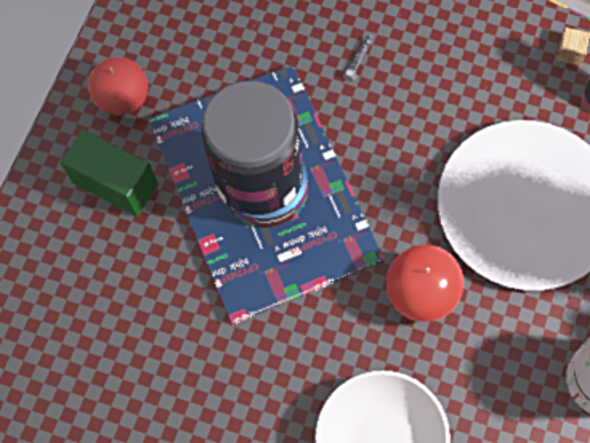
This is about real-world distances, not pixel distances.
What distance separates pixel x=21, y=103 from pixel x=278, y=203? ~1.152m.
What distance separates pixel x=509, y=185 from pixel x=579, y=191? ~0.074m.
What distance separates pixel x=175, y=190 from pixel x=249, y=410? ~0.243m.
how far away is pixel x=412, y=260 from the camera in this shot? ~0.994m.
